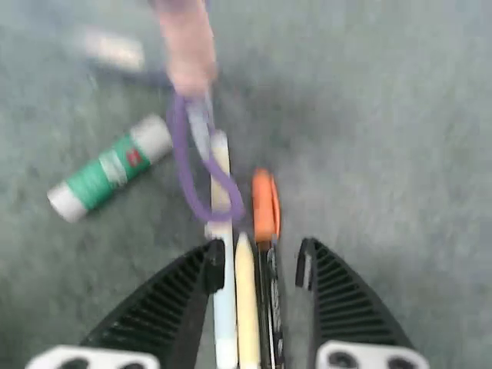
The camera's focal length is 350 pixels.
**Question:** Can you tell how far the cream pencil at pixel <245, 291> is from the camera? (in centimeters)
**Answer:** roughly 19.3 centimeters

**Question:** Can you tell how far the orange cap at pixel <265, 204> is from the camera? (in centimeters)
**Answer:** roughly 21.2 centimeters

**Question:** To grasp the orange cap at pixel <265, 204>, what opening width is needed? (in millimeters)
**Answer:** roughly 17 millimeters

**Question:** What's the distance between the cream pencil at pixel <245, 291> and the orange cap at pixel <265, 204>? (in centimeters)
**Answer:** roughly 5.3 centimeters

